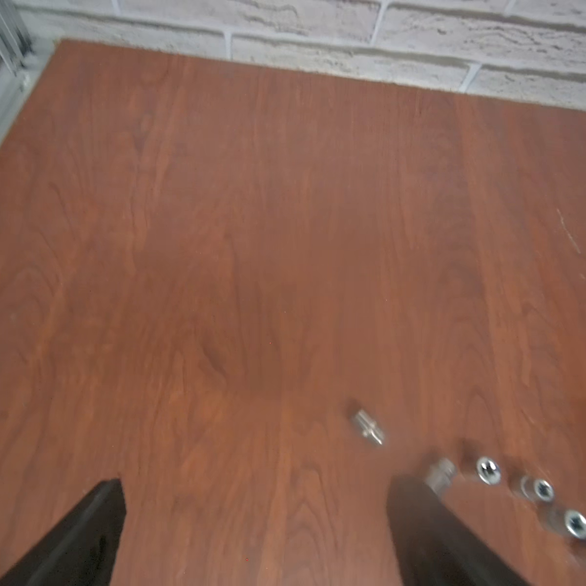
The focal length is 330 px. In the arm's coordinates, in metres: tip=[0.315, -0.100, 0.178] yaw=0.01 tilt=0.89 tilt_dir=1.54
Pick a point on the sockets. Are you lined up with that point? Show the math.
Sockets: pixel (488, 470)
Where the gripper would land if lowered vertically: (247, 469)
Error right in the image ≈ 0.176 m
Error up in the image ≈ 0.000 m
Image right, in the arm's axes = (cos(yaw), sin(yaw)) = (cos(0.01), sin(0.01)) = (1.000, 0.010)
Image up, in the arm's axes = (-sin(yaw), cos(yaw)) = (-0.010, 1.000)
Move = error right × image right + error up × image up = 0.176 × (1.000, 0.010) + 0.000 × (-0.010, 1.000) = (0.176, 0.002) m
Goal = tip + move = (0.315, -0.100) + (0.176, 0.002) = (0.491, -0.098) m
Length of the move = √(0.176² + 0.002²) = 0.176 m
Lined up (within 0.02 m)? 0.176 ≥ 0.02, so no
